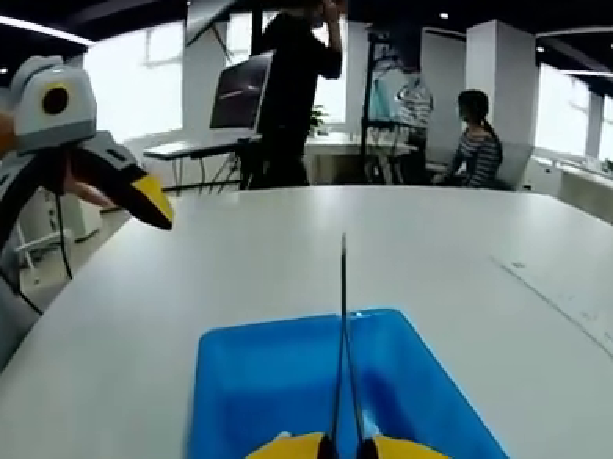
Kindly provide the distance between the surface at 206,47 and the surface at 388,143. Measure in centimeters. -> Roughly 324.1 centimeters.
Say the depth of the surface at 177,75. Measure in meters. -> 3.983 meters or so.
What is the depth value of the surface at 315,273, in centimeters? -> The surface at 315,273 sits about 36.3 centimeters away.
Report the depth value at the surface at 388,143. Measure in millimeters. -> The camera is 2208 millimeters from the surface at 388,143.
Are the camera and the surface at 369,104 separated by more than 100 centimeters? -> yes
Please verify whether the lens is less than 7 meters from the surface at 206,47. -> yes
